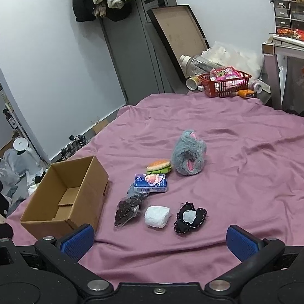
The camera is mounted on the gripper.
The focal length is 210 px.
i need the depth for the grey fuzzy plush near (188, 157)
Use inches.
About 18.1 inches

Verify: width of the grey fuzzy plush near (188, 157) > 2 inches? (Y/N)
Y

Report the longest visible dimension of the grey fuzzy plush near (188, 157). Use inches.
About 4.1 inches

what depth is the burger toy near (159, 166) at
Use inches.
About 19.1 inches

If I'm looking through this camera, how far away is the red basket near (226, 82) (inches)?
About 28.4 inches

